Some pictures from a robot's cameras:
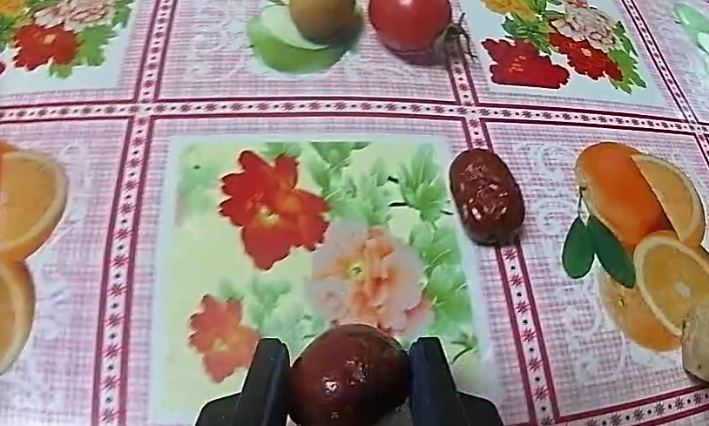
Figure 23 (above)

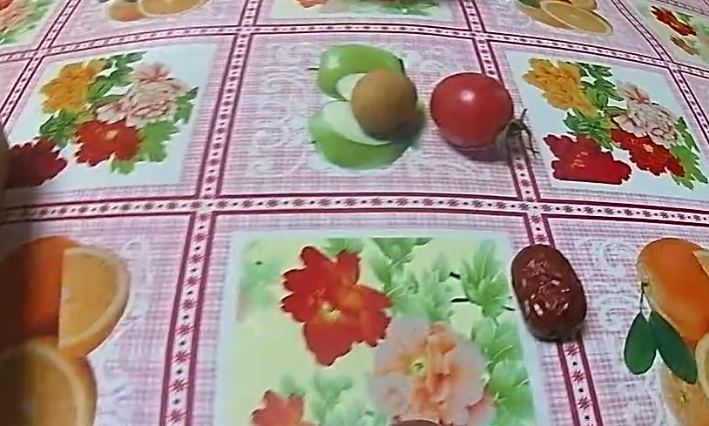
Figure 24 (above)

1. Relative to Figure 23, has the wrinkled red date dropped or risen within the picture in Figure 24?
Dropped
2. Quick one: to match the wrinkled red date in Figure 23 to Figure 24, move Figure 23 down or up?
Down
